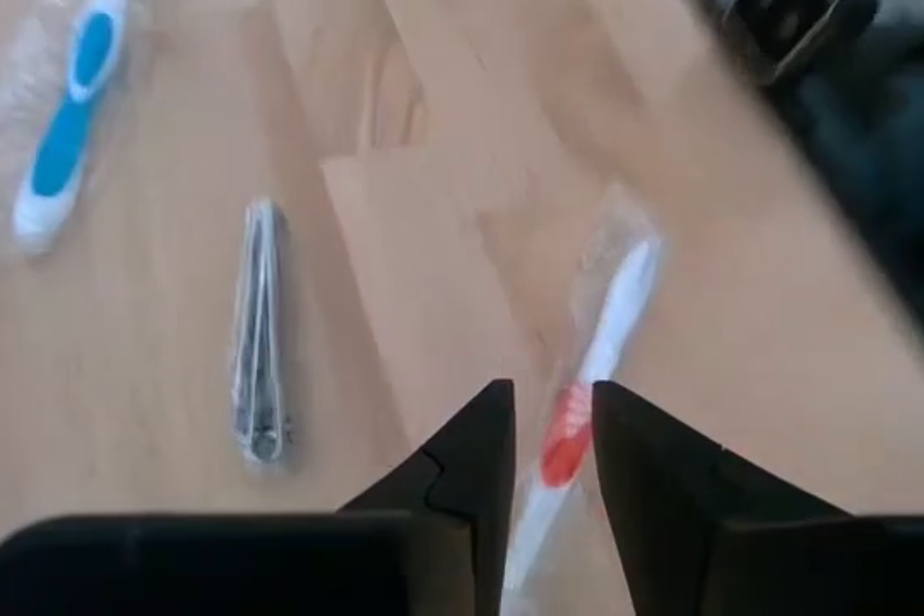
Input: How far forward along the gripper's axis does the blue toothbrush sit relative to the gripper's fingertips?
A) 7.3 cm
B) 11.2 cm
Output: A
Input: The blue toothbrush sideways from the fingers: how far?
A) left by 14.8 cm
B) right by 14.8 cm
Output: A
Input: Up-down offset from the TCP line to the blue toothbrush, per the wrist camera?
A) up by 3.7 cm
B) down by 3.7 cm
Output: A
